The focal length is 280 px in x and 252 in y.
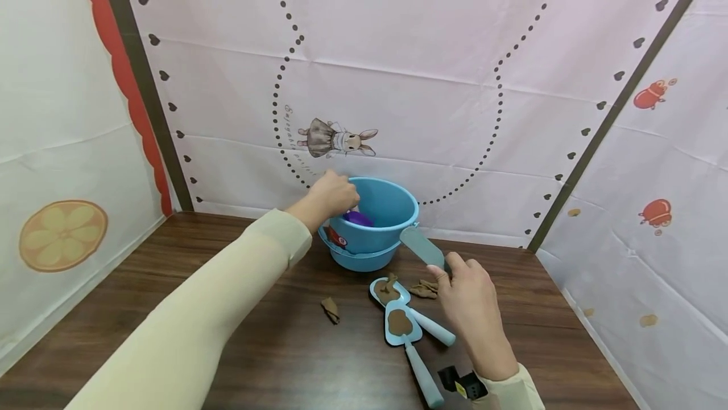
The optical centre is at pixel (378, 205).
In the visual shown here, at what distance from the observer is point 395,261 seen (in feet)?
2.191

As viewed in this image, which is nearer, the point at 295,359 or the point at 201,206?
the point at 295,359

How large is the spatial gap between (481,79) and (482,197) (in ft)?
1.015

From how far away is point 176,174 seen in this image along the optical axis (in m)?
0.657

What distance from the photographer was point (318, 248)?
65.2cm

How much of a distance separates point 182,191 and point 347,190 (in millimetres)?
473

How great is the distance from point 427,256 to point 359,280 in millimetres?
234

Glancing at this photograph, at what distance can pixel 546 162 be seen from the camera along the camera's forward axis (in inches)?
26.20

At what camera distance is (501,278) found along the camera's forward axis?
2.319ft

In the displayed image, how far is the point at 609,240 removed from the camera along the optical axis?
56.5 centimetres

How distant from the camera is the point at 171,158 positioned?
0.628 meters

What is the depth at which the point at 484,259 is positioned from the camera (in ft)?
2.548

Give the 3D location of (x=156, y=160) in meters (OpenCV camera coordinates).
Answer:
(-0.484, -0.109, 0.604)

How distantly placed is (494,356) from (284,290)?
0.408 m

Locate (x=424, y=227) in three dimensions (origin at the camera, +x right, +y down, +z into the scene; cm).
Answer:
(12.8, 6.8, 76.3)

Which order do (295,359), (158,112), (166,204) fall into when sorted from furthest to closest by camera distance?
(166,204) > (158,112) > (295,359)

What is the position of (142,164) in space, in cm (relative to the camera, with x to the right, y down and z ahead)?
(-48.7, -9.5, 57.1)

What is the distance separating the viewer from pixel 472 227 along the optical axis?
0.778m

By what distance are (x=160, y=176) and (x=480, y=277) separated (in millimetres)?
703

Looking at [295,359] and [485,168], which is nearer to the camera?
[295,359]

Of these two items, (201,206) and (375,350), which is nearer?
(375,350)

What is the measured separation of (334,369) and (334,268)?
0.222 metres

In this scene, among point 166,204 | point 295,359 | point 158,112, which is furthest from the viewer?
point 166,204
